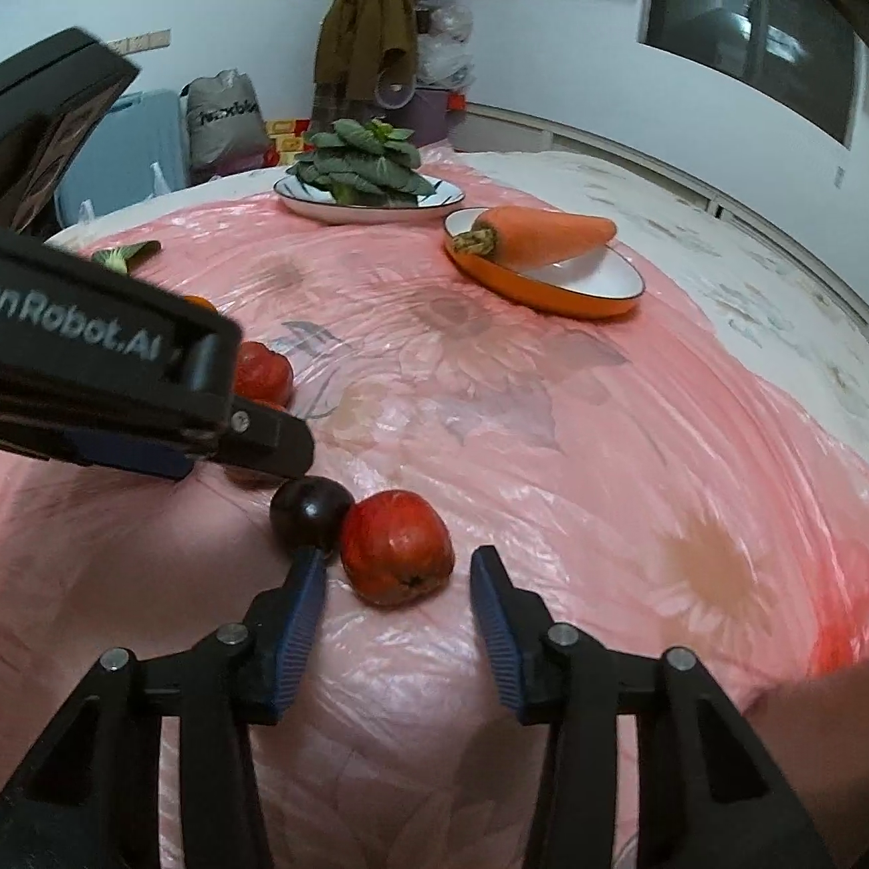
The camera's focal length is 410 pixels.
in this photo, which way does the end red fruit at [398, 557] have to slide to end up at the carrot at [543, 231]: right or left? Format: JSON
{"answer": "right"}

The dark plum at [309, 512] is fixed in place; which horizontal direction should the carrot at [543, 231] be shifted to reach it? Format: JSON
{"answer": "left"}

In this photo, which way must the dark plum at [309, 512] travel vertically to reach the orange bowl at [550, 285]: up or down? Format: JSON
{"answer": "up"}

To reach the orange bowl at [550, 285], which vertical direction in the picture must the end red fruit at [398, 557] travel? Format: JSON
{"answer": "up"}

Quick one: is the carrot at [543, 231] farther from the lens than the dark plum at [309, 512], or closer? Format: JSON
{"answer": "farther"}

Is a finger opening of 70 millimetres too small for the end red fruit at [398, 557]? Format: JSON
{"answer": false}

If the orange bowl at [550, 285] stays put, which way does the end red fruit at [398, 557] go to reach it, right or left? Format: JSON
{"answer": "right"}

